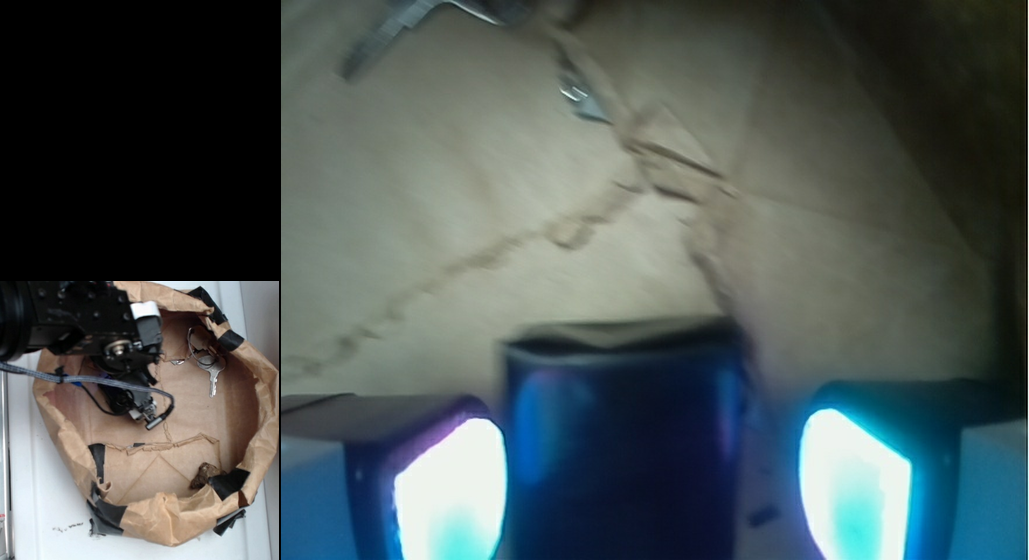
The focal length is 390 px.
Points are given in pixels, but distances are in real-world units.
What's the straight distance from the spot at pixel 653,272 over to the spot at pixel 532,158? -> Close to 1.5 inches.
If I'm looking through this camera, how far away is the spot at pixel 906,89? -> I'd estimate 3.2 inches.
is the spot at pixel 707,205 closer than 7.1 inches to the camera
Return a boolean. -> True
